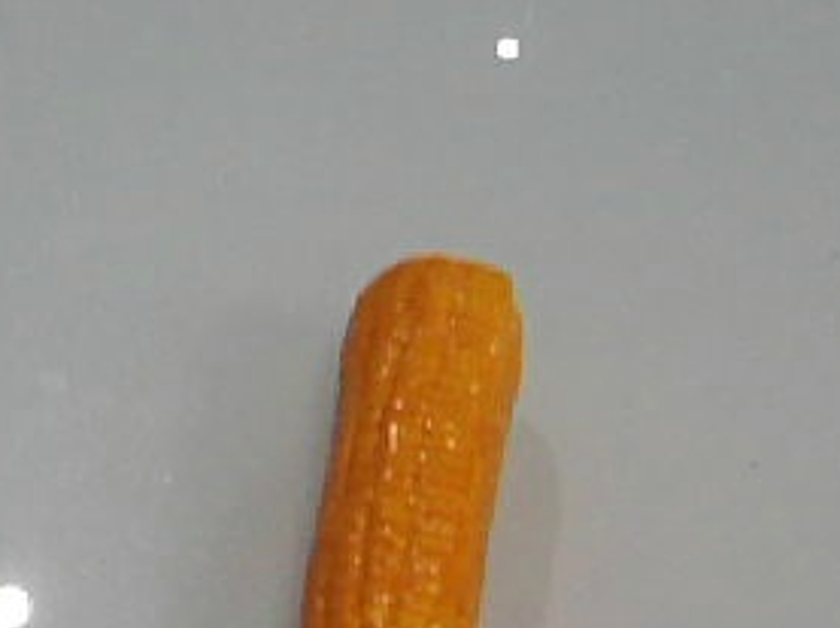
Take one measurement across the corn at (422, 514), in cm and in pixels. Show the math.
Real size ≈ 3.8 cm
Opposite edges: (322, 499), (490, 525)
Size in the image = sqrt((490 - 322)^2 + (525 - 499)^2) = 170 px
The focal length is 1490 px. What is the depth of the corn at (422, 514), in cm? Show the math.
Depth = focal length * real size / size in the image = 1490 * 3.8 / 170 = 33.3 cm
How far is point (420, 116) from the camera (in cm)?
46.0
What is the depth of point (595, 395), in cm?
39.6
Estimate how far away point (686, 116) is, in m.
0.46
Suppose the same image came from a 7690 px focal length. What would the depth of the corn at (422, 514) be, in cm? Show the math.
Depth = focal length * real size / size in the image = 7690 * 3.8 / 170 = 171.9 cm
